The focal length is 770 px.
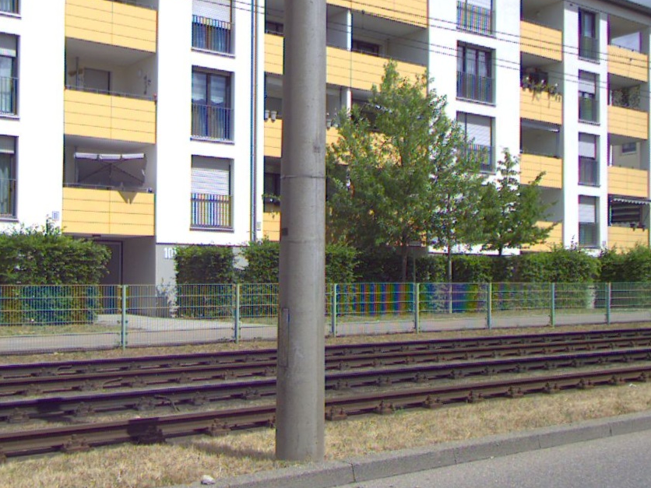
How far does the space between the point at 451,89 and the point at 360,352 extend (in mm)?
21066

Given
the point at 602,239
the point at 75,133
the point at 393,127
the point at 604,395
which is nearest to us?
the point at 604,395

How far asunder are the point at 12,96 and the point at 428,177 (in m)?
13.2

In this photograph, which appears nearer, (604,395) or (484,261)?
(604,395)

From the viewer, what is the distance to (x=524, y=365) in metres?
13.0

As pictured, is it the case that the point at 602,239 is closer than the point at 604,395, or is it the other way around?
the point at 604,395

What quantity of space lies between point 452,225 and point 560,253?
620 cm

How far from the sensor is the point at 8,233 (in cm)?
1687

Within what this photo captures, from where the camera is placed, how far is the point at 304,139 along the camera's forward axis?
5732mm

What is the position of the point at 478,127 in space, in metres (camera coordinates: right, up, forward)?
(6.06, 4.60, 33.55)

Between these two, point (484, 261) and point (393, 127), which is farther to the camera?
point (484, 261)

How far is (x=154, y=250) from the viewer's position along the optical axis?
22959 millimetres

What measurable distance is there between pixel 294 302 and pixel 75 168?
18188 mm

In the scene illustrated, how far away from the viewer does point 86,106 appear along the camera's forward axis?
21507 millimetres

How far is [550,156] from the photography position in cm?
3665

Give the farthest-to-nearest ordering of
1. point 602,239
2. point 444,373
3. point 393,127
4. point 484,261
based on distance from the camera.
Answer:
point 602,239
point 484,261
point 393,127
point 444,373

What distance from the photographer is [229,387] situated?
31.1 ft

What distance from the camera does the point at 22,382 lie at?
9.01 metres

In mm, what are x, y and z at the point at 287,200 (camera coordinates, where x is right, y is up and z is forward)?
(-287, 309, 5681)

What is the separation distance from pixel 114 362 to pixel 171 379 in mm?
1917

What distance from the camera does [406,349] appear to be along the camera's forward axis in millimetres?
13817

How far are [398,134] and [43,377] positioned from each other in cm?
1826

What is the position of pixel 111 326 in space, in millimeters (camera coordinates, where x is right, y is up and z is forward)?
(-4490, -1678, 15670)
